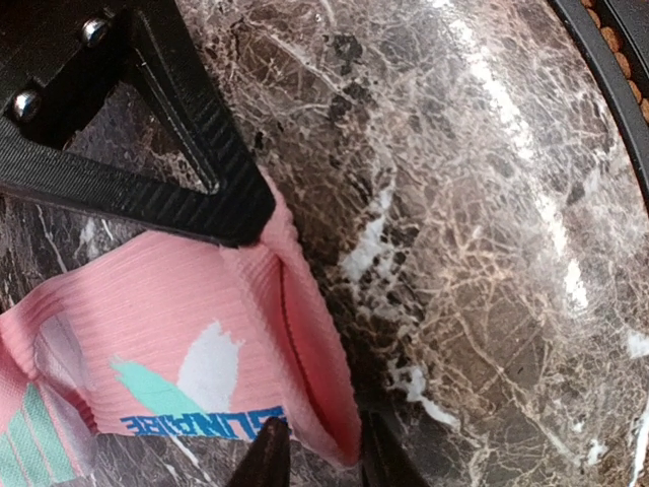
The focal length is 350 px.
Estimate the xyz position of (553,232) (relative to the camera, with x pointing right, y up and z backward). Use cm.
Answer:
(6.3, 0.3, -7.7)

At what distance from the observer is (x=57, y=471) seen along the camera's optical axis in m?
0.11

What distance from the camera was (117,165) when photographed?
123mm

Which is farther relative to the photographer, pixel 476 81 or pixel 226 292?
pixel 226 292

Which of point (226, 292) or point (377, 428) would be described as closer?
point (377, 428)

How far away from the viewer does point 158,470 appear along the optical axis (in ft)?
0.48

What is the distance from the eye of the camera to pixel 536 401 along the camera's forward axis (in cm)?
8.3

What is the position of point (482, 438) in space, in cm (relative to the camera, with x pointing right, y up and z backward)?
(5.3, -6.2, -9.1)

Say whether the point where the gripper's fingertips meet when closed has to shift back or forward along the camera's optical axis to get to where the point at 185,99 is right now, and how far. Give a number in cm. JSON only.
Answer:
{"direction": "back", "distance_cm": 2.3}

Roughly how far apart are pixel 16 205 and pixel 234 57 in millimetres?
178

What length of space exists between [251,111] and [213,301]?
0.205ft

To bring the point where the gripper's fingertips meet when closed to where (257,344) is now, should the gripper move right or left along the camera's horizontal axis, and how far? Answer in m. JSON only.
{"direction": "left", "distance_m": 0.021}

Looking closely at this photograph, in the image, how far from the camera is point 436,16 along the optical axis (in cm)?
7.9

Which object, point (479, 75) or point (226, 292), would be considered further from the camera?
point (226, 292)

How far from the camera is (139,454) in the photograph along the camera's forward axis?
151 mm

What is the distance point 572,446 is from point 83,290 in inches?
7.86

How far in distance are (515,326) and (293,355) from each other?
2.43 inches

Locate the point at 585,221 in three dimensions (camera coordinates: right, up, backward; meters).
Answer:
(0.072, 0.006, -0.074)

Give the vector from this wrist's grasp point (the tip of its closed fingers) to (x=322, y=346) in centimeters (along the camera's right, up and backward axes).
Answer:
(-0.1, 2.8, 0.4)

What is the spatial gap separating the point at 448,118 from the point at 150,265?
10.9 cm

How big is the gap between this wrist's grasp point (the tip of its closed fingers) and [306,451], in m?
0.03

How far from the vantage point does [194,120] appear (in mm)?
72

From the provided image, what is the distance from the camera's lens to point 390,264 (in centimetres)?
9.3

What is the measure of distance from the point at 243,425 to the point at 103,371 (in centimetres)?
7.4

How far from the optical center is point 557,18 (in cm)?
6.7
